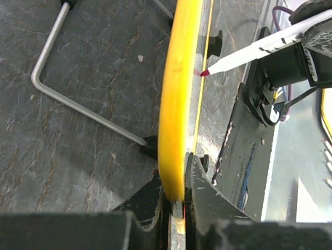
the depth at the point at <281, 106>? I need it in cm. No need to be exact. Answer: 51 centimetres
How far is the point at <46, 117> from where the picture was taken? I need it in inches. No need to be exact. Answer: 8 inches
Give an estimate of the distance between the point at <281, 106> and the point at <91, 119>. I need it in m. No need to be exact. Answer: 0.40 metres
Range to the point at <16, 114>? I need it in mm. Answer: 181 millimetres
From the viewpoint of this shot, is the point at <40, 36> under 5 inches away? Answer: no
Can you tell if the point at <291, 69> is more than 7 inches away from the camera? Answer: yes
